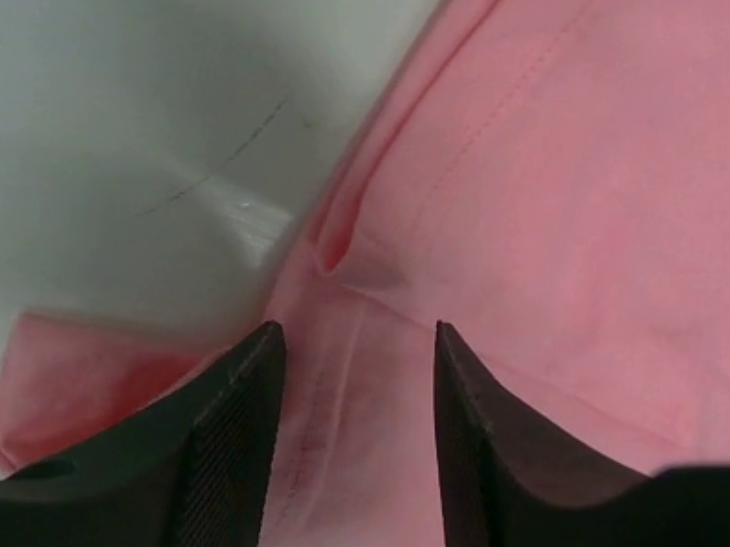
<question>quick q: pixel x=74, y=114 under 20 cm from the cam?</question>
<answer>Yes.</answer>
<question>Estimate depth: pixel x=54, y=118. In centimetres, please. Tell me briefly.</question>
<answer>The estimated depth of pixel x=54, y=118 from the camera is 12.5 cm.</answer>
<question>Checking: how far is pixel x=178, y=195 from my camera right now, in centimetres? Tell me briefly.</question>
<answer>Pixel x=178, y=195 has a depth from the camera of 14.0 cm.</answer>
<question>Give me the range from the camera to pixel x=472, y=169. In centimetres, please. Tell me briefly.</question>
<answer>In camera coordinates, pixel x=472, y=169 has a depth of 16.0 cm.</answer>
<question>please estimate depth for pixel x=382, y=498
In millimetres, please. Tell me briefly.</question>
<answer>The z-distance from the camera to pixel x=382, y=498 is 179 mm.</answer>
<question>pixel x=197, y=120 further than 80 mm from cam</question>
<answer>Yes.</answer>
